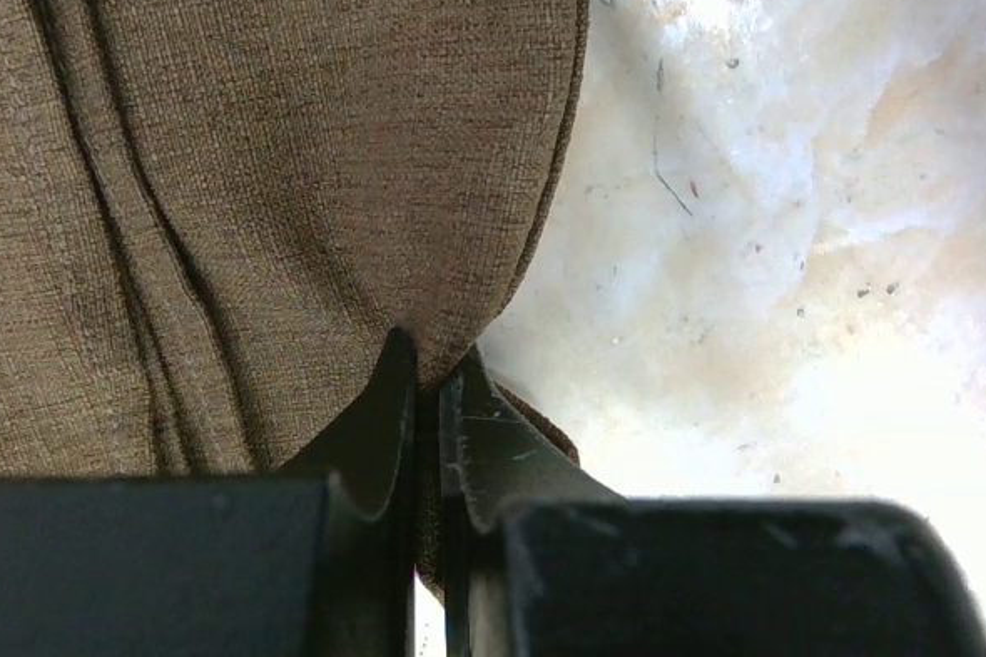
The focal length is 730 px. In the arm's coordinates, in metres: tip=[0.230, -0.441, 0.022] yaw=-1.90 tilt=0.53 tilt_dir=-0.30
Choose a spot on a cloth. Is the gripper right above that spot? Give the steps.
Cloth: at (144, 97)
Going straight down, the gripper lands at: (434, 349)
Error right in the picture ≈ -0.052 m
Error up in the picture ≈ 0.052 m
Picture right, in the arm's axes = (cos(yaw), sin(yaw)) = (cos(-1.90), sin(-1.90)) = (-0.323, -0.946)
Picture up, in the arm's axes = (-sin(yaw), cos(yaw)) = (0.946, -0.323)
Move = error right · picture right + error up · picture up = -0.052 · (-0.323, -0.946) + 0.052 · (0.946, -0.323) = (0.066, 0.032) m
Goal = tip + move = (0.230, -0.441) + (0.066, 0.032) = (0.296, -0.409) m
Length of the move = √(0.066² + 0.032²) = 0.073 m
Lined up (within 0.02 m)? 0.073 ≥ 0.02, so no
